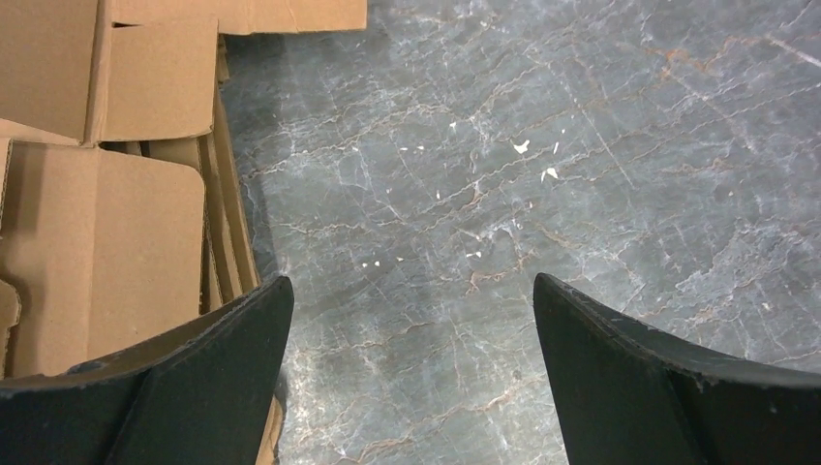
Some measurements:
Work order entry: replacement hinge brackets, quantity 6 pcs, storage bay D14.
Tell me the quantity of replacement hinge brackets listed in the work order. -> The work order lists 6 pcs of replacement hinge brackets.
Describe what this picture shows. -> Two black gripper fingers reach over a grey, marble-patterned surface with pale veins and small white scraps, with brown cardboard on the left.
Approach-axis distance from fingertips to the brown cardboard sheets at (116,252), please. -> Approx. 3.4cm
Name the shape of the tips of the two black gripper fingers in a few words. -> Rounded and tapering
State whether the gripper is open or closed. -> The gripper is open, with a wide gap between its fingers.
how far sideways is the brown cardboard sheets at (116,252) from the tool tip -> 13.4cm to the left
